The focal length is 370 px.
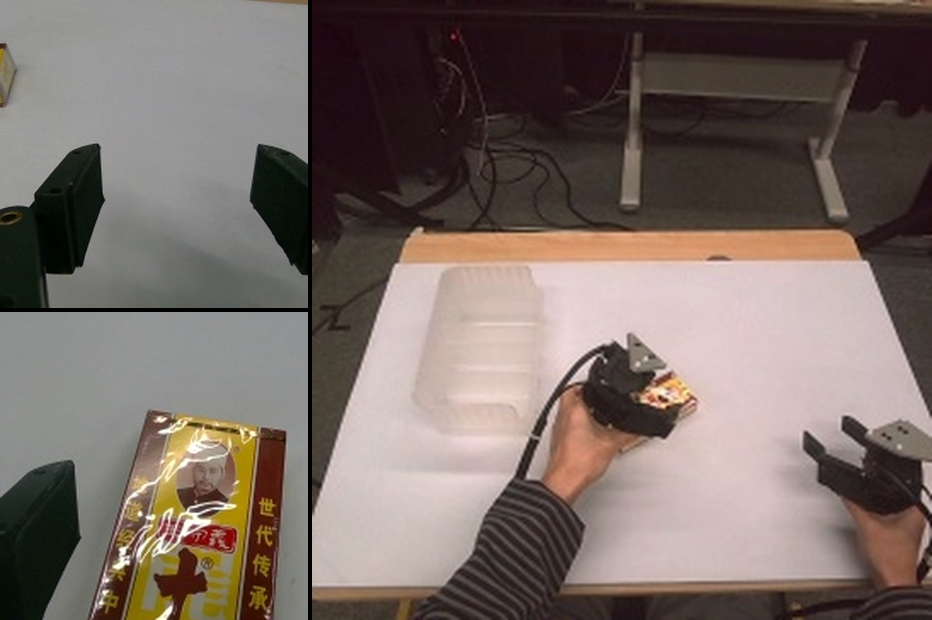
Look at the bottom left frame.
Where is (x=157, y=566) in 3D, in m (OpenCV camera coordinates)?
(0.001, 0.034, 0.127)

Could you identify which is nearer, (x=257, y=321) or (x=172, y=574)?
(x=172, y=574)

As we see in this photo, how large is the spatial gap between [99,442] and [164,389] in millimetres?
45

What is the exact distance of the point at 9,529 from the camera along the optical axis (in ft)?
0.224

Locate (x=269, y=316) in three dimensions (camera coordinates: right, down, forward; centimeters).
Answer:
(6.9, -8.9, 21.5)

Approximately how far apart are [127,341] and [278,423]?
3.83 inches

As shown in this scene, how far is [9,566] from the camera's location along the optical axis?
6.8 centimetres

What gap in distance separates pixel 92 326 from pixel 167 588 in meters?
0.162

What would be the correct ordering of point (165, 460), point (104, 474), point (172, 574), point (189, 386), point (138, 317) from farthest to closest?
point (138, 317) → point (189, 386) → point (104, 474) → point (165, 460) → point (172, 574)

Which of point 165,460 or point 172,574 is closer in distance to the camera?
point 172,574

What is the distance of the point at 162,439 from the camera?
0.152 meters

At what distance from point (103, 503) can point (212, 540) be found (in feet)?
0.187

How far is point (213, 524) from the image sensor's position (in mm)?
133

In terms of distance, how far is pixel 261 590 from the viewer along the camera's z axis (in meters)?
0.121

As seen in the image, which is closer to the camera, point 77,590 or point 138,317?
point 77,590

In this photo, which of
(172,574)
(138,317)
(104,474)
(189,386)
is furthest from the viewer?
(138,317)

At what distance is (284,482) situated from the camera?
0.164 metres

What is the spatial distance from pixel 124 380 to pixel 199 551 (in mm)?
107

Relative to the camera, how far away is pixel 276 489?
0.138 meters

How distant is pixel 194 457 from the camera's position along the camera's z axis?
0.146m

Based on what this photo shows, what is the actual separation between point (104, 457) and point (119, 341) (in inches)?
3.00

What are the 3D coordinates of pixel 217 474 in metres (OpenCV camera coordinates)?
(0.024, 0.003, 0.142)

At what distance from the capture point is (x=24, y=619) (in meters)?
0.071
